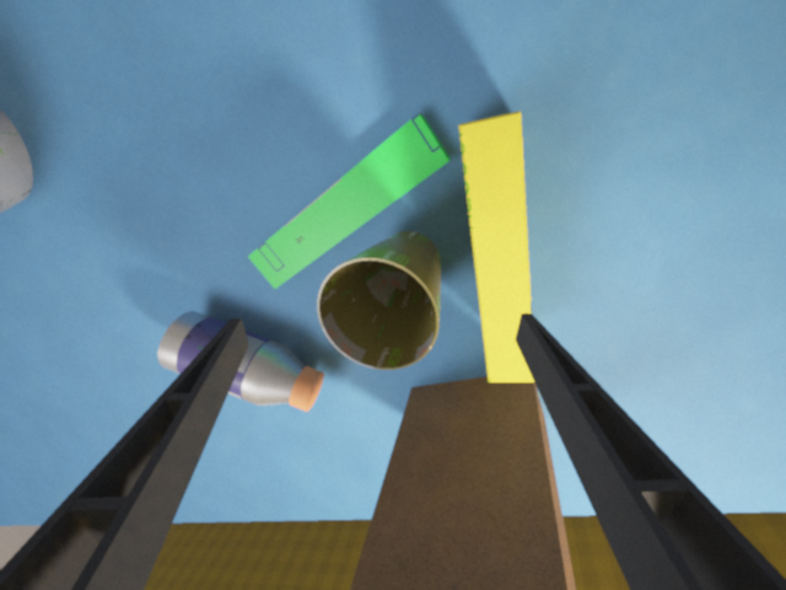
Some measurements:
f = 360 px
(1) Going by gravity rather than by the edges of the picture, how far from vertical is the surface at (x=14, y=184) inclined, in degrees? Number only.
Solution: 17
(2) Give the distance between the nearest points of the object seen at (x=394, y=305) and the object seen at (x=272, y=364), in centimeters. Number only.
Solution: 8.2
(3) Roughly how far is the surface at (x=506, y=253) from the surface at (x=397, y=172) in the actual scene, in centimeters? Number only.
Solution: 8.2
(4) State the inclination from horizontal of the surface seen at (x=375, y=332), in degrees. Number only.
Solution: 84
